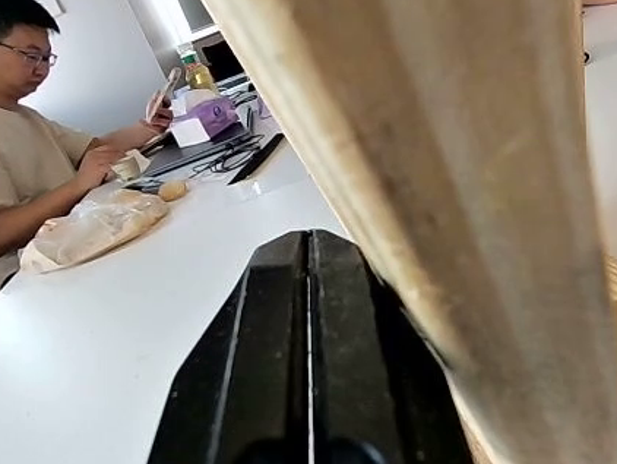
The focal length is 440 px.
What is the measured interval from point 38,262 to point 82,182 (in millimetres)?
382

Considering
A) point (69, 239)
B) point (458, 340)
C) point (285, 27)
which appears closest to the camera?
point (285, 27)

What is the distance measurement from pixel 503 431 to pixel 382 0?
7.0 centimetres

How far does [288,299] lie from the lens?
0.070 metres

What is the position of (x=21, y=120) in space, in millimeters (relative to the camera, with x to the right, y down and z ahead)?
(-676, -262, 1020)

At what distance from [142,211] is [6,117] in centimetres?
61.6

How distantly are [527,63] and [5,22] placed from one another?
1.209 meters

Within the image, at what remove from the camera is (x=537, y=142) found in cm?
4.9

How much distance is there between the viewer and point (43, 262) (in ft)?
1.887

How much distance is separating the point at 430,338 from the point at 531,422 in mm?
25

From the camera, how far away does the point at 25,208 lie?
2.970 feet

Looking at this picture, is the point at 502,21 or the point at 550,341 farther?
the point at 550,341

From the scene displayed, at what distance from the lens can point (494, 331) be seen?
6.3 cm

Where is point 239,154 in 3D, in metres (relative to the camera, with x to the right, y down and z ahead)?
(-0.126, -0.141, 0.795)

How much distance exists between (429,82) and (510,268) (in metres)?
0.028

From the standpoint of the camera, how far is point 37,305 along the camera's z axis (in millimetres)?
514

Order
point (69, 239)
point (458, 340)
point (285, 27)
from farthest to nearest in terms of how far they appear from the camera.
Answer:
point (69, 239) → point (458, 340) → point (285, 27)

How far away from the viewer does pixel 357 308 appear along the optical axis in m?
0.067

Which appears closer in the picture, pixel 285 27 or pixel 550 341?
pixel 285 27

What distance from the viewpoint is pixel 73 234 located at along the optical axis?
596mm

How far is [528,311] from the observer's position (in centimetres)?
6.2

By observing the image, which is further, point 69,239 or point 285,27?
point 69,239

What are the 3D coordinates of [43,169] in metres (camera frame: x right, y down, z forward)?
(-0.634, -0.150, 1.040)
